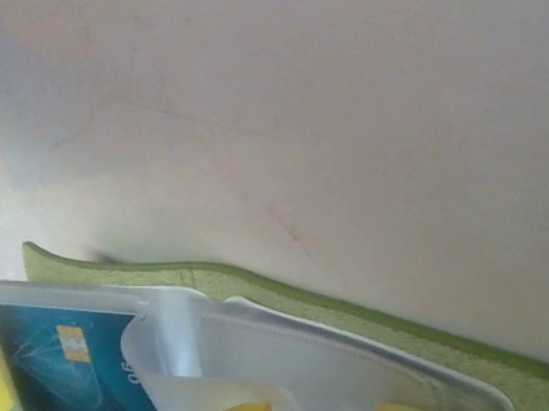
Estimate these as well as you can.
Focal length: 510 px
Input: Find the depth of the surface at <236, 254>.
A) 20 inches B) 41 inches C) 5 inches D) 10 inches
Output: C
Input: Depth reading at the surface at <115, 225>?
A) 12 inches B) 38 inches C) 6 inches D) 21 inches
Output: C
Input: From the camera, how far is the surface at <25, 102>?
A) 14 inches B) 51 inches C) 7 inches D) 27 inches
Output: C
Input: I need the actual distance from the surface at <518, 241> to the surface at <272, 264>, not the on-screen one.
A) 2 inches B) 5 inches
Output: A
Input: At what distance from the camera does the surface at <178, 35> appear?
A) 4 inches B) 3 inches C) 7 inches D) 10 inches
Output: A
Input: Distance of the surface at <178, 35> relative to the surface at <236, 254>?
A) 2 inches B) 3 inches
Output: A
